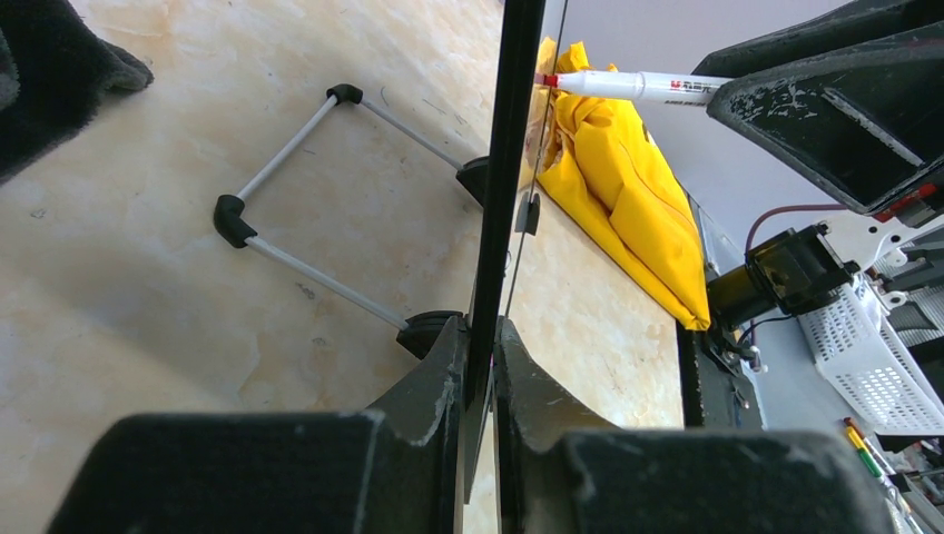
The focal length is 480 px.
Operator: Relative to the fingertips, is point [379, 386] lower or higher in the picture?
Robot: lower
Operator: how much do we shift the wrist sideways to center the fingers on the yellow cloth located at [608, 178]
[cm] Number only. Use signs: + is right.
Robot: 11.8
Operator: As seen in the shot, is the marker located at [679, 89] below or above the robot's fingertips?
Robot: above
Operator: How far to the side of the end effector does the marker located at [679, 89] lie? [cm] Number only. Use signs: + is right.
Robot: 6.7
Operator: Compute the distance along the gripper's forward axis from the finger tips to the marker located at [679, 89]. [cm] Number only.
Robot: 6.8
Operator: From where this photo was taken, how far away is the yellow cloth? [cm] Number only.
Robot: 44.2
